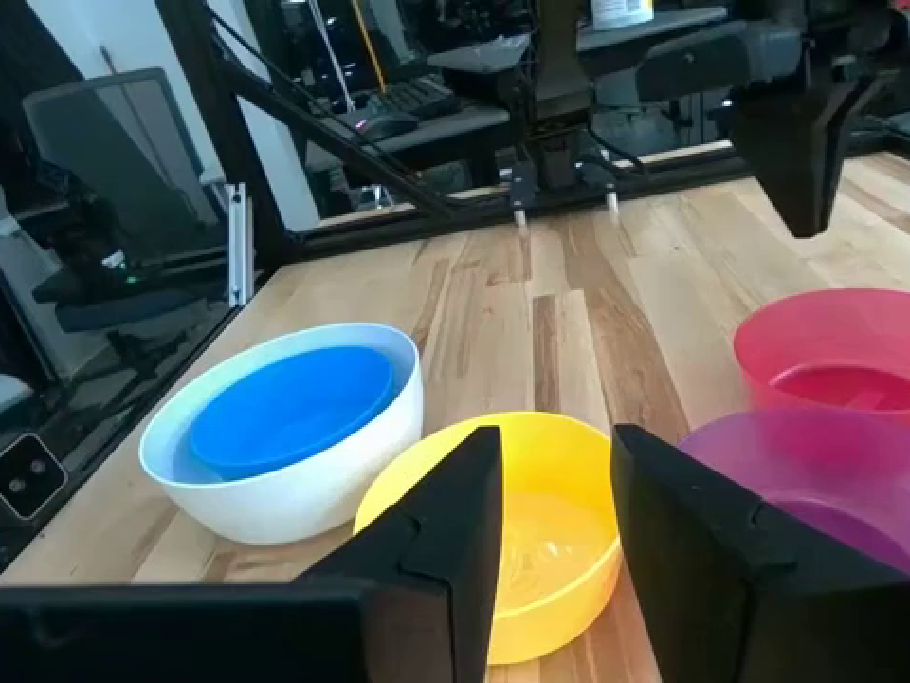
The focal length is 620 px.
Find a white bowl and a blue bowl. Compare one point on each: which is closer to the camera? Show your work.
White bowl: pixel (281, 505), depth: about 29.8 cm
Blue bowl: pixel (308, 399), depth: about 41.0 cm
Comparison: 29.8 < 41.0
Closer to the camera: white bowl
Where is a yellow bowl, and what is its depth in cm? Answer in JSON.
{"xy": [560, 558], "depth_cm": 27.5}
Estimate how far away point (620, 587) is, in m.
0.261
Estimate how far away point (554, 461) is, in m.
0.298
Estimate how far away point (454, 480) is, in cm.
8.1
